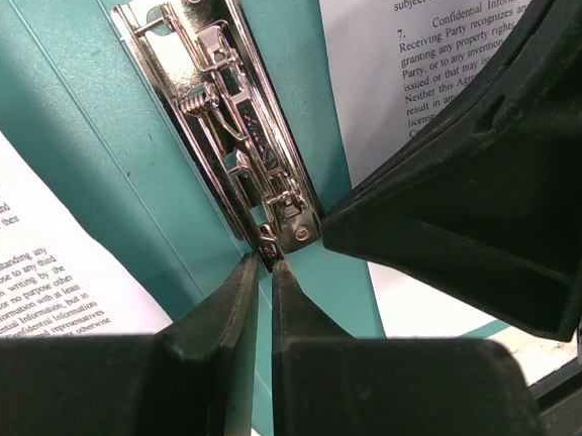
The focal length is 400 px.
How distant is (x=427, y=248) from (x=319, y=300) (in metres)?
0.062

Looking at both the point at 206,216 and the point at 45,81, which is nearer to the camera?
the point at 45,81

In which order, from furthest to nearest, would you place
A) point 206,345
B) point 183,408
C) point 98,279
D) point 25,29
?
1. point 98,279
2. point 25,29
3. point 206,345
4. point 183,408

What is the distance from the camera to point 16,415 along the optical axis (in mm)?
30

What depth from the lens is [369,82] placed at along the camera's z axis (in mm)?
132

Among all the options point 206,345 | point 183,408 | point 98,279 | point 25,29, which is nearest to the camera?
point 183,408

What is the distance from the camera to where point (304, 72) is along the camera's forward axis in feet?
0.416

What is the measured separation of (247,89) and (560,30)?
0.269ft

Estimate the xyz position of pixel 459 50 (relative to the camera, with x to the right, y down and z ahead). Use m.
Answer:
(0.058, -0.057, 0.135)

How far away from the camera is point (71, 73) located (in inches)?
4.41

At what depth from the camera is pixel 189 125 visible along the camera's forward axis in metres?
0.123

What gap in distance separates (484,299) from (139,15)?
12.8cm

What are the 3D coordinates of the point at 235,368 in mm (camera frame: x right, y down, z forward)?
(-10, 28, 74)

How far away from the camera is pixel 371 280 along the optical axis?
0.170 m

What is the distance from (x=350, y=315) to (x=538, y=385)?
0.149 meters

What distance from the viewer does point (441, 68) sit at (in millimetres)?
136

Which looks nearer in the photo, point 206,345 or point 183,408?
point 183,408

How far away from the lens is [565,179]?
0.280ft

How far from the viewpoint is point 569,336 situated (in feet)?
0.341

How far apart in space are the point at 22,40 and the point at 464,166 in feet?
0.397

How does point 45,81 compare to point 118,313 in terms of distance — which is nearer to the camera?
point 45,81

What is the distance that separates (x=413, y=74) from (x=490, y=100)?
0.052 metres

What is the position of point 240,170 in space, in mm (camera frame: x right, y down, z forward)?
(-17, -16, 133)
